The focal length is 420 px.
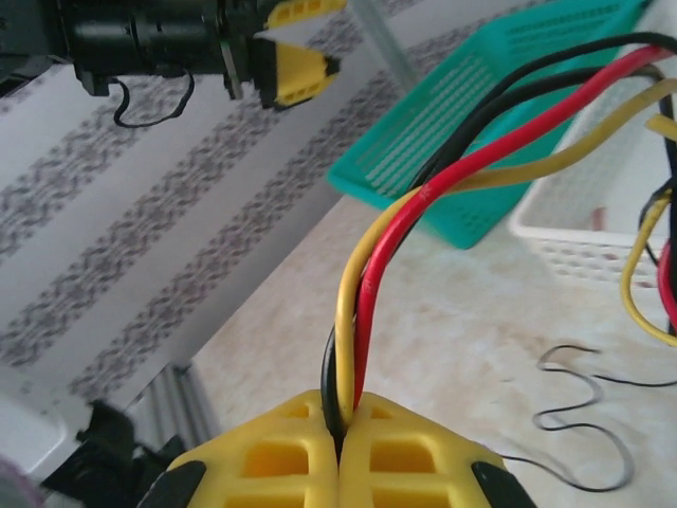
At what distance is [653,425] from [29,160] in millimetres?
776

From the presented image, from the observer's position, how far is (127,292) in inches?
27.66

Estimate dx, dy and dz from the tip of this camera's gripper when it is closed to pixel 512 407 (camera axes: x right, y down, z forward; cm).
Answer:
(13.1, 7.8, 21.9)

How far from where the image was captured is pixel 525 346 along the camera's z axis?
34.1cm

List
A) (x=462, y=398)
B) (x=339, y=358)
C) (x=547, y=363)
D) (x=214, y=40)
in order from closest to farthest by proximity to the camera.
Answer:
(x=339, y=358), (x=214, y=40), (x=547, y=363), (x=462, y=398)

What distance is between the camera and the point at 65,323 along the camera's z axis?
2.186 ft

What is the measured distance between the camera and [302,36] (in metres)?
0.76

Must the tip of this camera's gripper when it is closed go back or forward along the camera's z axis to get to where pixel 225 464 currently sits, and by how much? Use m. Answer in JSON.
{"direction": "back", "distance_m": 0.030}

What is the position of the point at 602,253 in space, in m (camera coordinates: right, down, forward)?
(0.182, -0.003, 0.284)

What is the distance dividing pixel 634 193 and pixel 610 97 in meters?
0.09

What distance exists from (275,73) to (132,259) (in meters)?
0.47

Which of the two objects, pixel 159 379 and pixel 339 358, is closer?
pixel 339 358

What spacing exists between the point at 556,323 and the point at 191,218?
59.8cm

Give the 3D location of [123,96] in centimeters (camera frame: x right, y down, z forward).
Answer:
(-33.5, -25.1, 64.1)

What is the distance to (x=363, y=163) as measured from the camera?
610 millimetres

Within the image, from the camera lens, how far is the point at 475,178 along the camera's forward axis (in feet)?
0.25

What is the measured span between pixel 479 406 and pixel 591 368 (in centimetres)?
8.7

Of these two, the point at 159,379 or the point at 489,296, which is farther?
the point at 159,379

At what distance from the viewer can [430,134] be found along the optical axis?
2.050ft

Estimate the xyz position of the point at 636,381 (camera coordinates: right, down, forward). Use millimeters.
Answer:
(198, 82, 273)

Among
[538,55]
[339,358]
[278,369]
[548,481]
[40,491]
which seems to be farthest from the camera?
[538,55]

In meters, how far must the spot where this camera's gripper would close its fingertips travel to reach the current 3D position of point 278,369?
0.46

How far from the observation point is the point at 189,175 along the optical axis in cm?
71.3

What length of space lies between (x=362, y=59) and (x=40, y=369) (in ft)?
2.60

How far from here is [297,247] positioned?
757mm

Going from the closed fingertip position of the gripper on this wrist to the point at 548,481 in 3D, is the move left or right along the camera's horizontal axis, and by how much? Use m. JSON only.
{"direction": "right", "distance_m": 0.135}
